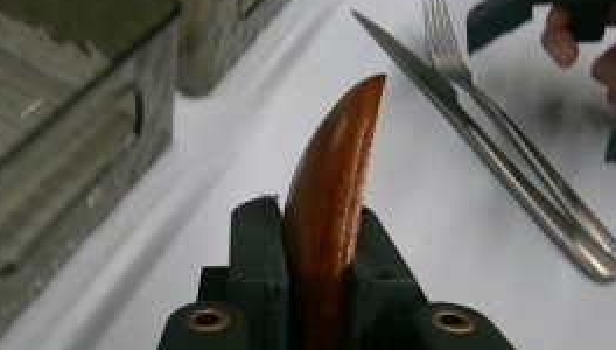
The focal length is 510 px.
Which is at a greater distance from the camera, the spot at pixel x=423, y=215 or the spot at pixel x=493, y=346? spot at pixel x=423, y=215
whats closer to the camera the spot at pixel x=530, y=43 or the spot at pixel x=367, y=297 spot at pixel x=367, y=297
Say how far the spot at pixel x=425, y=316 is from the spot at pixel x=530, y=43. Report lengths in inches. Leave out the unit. 14.3
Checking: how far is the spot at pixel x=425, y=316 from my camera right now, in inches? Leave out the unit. 2.8
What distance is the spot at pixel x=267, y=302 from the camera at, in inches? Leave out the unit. 2.9
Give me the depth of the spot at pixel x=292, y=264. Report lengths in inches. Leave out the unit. 3.3
